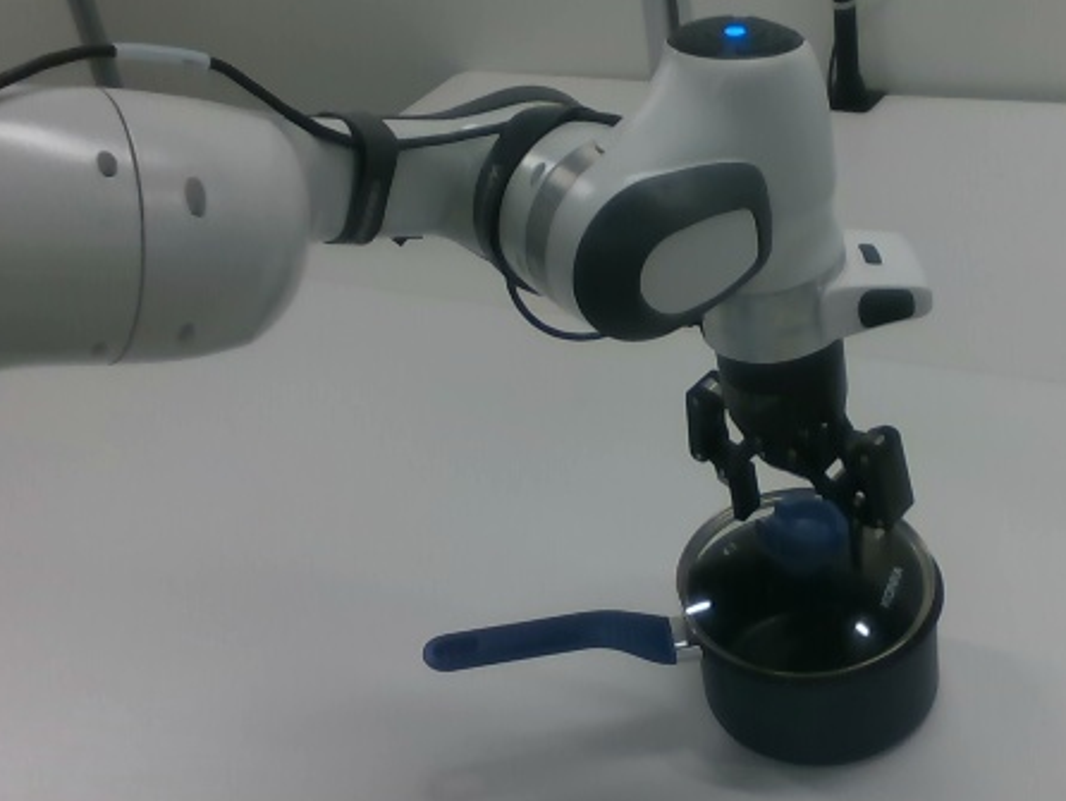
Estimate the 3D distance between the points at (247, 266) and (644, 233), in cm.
19.5
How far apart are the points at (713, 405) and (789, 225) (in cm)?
18.6
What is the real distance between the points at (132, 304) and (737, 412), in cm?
38.8
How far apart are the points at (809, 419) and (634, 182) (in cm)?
20.8
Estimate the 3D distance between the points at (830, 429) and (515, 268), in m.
0.215
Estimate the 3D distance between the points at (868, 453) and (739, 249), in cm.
17.3
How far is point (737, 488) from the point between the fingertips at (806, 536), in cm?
5.4
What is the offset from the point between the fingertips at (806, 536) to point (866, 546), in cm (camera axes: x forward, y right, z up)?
-4.4, 3.1, -0.2
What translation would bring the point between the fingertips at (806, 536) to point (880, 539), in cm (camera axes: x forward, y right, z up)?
-4.5, 4.0, 0.3
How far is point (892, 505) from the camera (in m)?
0.859
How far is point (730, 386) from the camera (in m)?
0.835
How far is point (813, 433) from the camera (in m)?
0.851
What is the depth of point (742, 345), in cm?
79.7
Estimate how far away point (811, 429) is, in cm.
85.0
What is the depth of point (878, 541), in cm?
88.5
